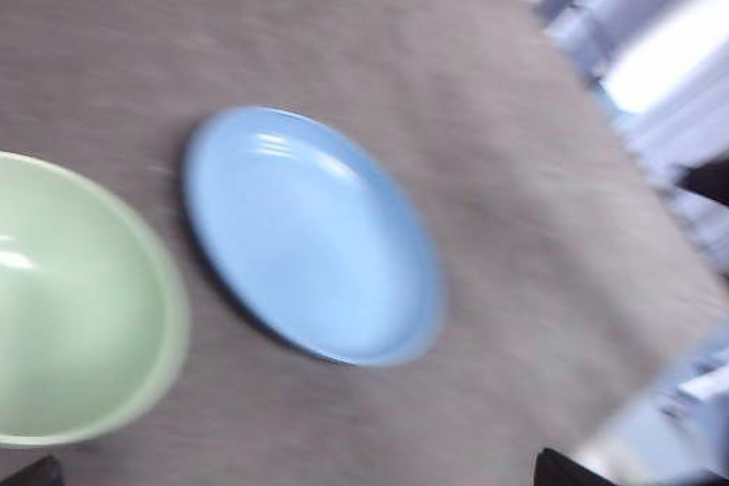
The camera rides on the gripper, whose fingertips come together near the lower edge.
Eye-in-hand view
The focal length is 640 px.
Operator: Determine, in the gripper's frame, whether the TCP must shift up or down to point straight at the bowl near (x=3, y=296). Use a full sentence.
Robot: To aim directly at the bowl near (x=3, y=296), the end effector must shift, in its own frame, down.
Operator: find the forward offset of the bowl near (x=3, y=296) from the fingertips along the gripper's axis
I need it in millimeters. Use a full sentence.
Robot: Measured along the approach axis, the fingertips are short of the bowl near (x=3, y=296) by 193 mm.
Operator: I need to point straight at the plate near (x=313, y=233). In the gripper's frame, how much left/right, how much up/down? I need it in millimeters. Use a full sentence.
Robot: The alignment correction needed for the plate near (x=313, y=233) in the tool frame is 7 mm right and 33 mm down.
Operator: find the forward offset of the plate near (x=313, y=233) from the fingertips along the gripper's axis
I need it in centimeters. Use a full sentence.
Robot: To be level with the plate near (x=313, y=233), the gripper must still advance 34.7 cm.
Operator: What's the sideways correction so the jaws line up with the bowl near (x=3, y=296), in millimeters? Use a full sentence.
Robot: With respect to the gripper tips, the lateral displacement of the bowl near (x=3, y=296) is 147 mm left.
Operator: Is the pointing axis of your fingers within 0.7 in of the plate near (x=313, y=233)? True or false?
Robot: false
